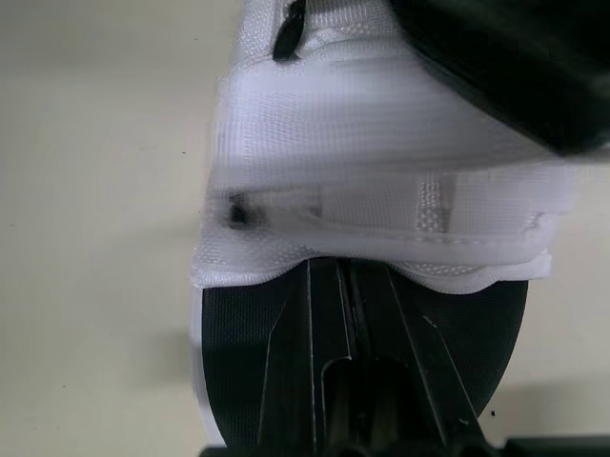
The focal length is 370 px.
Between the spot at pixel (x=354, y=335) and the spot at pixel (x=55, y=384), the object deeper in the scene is the spot at pixel (x=55, y=384).
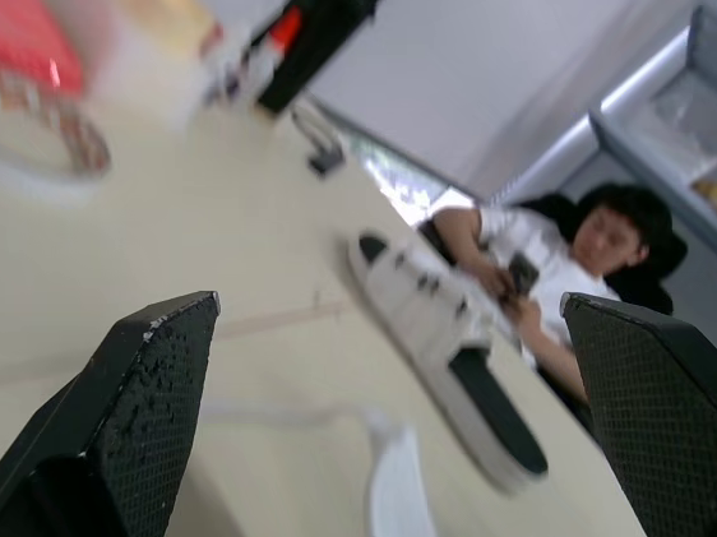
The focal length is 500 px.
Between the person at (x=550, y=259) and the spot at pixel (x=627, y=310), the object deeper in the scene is the person at (x=550, y=259).
